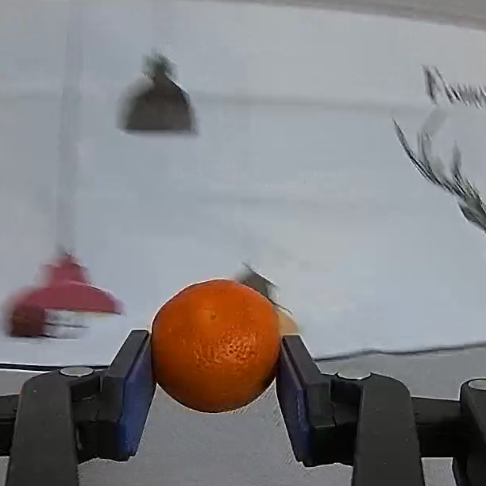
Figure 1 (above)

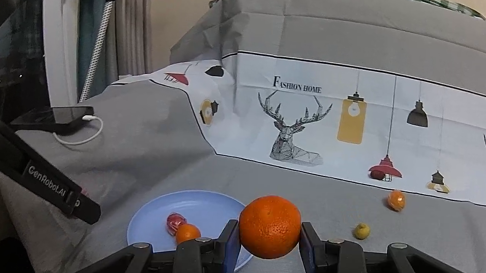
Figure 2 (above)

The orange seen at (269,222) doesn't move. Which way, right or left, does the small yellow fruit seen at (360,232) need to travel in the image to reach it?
left
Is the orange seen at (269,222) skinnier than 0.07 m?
yes
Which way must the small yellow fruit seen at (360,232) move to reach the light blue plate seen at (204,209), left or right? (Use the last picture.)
left
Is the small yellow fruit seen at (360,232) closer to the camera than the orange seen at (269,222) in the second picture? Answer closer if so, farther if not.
farther
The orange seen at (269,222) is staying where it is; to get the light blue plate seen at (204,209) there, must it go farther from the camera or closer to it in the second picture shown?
closer
